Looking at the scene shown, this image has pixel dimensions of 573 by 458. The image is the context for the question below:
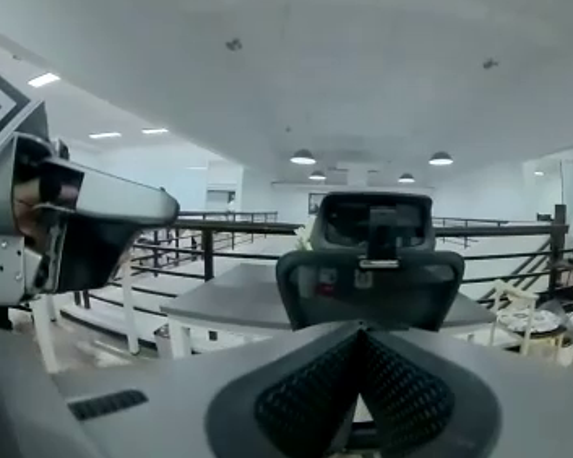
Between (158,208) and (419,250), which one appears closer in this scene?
(158,208)

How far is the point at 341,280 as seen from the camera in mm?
608

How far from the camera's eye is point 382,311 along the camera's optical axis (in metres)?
0.63

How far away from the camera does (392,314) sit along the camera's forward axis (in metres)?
0.63

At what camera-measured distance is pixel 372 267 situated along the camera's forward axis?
53.9 centimetres

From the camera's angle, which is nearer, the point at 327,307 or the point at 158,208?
the point at 158,208

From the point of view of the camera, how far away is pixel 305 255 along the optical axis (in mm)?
611

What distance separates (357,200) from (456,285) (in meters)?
0.37

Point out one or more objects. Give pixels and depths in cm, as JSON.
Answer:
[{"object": "chair", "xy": [370, 262], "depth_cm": 53.6}]

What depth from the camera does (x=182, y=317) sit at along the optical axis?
864 mm

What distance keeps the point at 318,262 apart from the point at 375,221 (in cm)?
17.8

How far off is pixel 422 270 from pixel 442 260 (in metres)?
0.06

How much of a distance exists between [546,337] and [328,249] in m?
1.47

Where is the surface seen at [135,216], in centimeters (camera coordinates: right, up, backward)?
(-10.9, 0.7, -17.4)

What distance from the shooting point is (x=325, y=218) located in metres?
0.63

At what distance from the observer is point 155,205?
0.597 feet

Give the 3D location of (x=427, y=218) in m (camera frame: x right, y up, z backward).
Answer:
(0.365, 0.022, -0.564)
